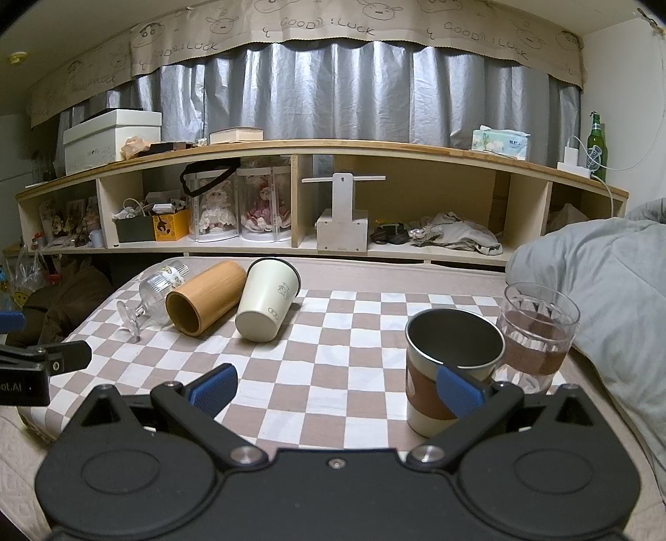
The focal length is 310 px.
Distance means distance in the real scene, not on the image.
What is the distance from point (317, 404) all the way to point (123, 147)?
96.3 centimetres

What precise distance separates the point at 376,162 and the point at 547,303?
806mm

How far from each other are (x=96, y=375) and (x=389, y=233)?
2.553 feet

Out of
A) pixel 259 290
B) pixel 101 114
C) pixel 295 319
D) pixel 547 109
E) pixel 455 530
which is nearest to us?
pixel 455 530

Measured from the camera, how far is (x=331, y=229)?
0.779m

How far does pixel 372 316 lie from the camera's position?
44.9cm

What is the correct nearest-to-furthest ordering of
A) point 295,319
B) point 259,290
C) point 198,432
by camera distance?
1. point 198,432
2. point 259,290
3. point 295,319

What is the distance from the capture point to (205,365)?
0.342m

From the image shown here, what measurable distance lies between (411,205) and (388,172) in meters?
0.131

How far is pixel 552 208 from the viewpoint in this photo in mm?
896

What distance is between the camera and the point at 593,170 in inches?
28.70

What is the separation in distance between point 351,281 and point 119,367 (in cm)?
46.3

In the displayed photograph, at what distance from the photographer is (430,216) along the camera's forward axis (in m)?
0.991

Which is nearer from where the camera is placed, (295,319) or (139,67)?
(295,319)

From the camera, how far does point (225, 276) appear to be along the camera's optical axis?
43.0 centimetres

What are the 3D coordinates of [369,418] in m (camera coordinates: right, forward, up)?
(0.028, 0.284, -0.126)

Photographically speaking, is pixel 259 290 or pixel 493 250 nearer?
pixel 259 290

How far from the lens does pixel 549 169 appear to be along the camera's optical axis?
658 mm

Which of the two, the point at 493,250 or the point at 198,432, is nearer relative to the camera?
the point at 198,432

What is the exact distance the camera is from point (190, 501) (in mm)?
38

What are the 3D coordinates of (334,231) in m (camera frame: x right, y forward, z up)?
(-0.015, 0.781, 0.145)

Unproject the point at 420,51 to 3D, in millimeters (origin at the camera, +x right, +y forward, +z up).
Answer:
(279, 812, 819)

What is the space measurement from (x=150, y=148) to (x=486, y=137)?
101.4cm
